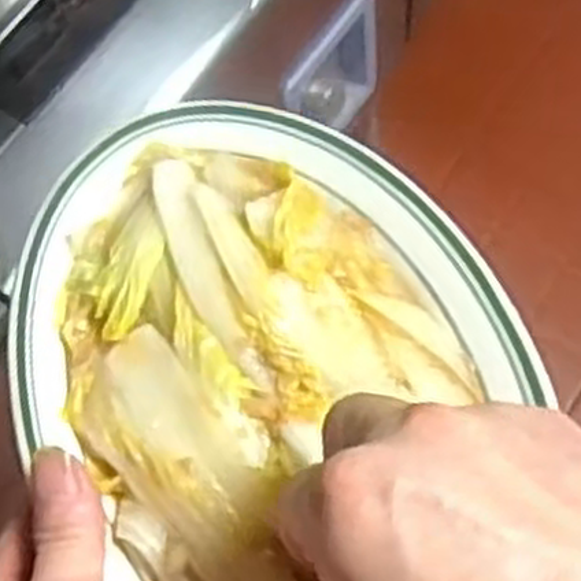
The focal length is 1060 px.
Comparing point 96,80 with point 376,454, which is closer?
point 376,454

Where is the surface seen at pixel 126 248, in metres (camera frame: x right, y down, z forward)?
(-0.063, -0.016, 0.407)

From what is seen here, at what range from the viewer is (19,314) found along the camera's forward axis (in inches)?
15.60

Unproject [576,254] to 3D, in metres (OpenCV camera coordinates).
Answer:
(0.377, -0.052, 1.469)

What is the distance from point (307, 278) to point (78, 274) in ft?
0.291

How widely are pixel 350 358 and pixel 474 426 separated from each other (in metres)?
0.106

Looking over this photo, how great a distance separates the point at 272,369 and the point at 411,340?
0.052 metres

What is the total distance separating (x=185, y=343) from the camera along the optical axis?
38.1 cm

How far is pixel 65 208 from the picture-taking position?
415 millimetres

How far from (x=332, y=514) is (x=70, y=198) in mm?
203

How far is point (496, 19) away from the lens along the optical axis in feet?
5.347

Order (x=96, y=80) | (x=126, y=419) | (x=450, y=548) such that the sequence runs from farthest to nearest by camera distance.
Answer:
(x=96, y=80), (x=126, y=419), (x=450, y=548)

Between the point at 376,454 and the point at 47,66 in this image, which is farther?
the point at 47,66

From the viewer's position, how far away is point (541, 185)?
4.953 feet

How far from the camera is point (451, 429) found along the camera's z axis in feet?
0.913

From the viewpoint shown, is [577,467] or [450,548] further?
[577,467]

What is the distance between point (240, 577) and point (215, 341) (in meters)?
0.078

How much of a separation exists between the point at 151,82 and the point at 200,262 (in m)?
0.350

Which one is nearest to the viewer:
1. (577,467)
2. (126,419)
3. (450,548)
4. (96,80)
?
(450,548)

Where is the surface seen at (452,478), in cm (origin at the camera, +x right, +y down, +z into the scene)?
(3.8, 4.4, 26.5)

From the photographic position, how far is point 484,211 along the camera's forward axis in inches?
58.94

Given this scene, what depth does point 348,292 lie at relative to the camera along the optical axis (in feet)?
1.306

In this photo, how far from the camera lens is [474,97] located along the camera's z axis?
157.0 cm
